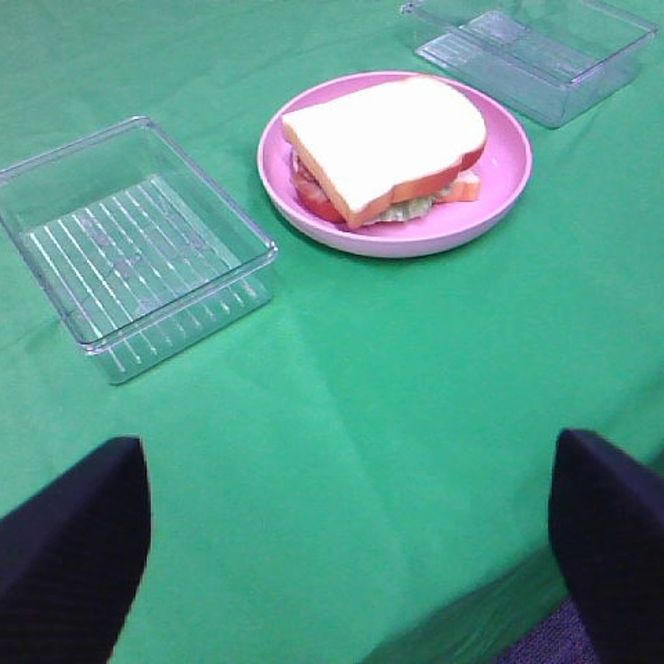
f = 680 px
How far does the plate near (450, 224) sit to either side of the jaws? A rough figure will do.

Right: 8 centimeters

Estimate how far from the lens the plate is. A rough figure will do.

Approx. 51 centimeters

